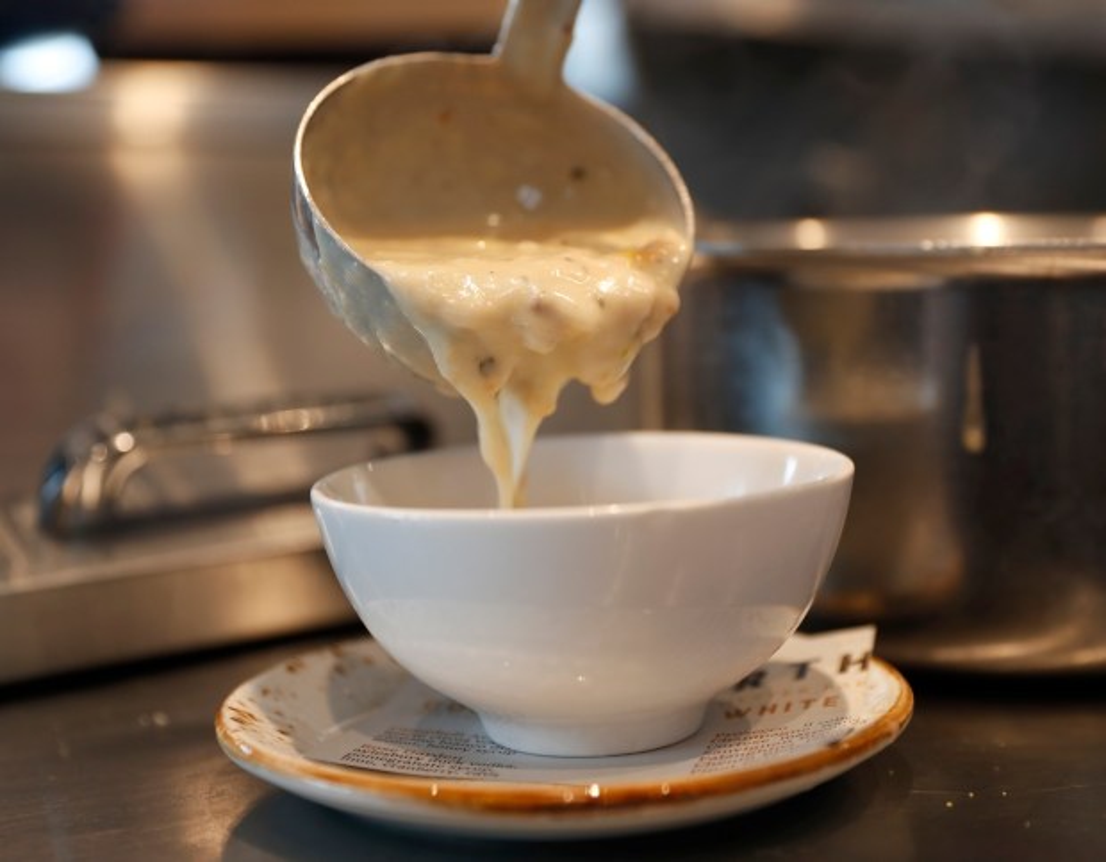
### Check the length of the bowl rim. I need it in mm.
122 mm

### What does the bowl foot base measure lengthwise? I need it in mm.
47 mm

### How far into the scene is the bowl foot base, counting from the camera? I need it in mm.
503 mm

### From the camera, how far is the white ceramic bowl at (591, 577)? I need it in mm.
474 mm

